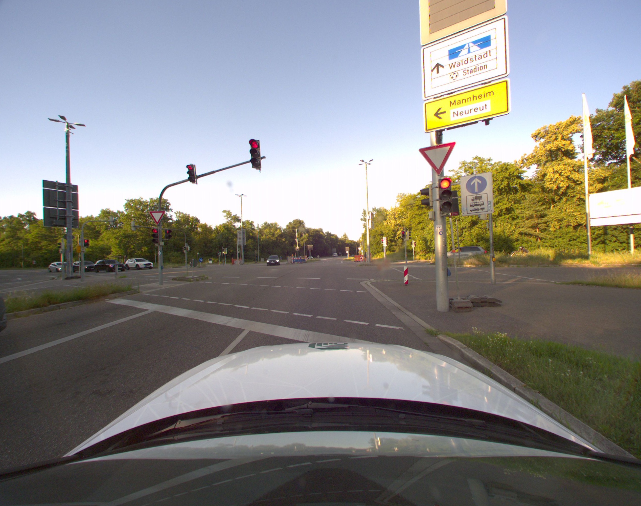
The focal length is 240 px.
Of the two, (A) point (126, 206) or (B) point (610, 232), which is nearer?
(B) point (610, 232)

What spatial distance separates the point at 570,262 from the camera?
1497 centimetres

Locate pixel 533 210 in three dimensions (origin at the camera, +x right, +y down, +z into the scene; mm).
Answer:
(30513, -5908, 35103)

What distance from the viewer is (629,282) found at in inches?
308

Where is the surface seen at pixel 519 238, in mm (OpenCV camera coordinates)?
(28312, -1958, 34984)

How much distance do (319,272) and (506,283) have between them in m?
11.1

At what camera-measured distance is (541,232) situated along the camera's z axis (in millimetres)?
33777

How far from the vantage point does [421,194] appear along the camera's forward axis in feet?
21.3

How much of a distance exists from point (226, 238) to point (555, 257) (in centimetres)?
6589

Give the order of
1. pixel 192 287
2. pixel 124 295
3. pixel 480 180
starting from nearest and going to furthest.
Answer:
pixel 480 180 → pixel 124 295 → pixel 192 287

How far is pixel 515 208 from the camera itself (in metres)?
41.3

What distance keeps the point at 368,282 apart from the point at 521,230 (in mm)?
35914

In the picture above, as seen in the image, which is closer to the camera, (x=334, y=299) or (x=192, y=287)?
(x=334, y=299)

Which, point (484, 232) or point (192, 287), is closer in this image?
point (192, 287)

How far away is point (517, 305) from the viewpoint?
19.4ft

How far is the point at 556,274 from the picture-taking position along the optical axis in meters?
11.7

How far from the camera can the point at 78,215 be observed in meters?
23.1

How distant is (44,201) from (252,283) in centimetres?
2403

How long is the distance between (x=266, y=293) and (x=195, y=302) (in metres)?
2.42

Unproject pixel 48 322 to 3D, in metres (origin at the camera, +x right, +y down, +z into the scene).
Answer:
(-6.59, 1.66, 5.72)

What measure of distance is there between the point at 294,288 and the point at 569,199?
4293 centimetres

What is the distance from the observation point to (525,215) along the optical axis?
118ft

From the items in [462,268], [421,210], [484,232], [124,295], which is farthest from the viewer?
[421,210]
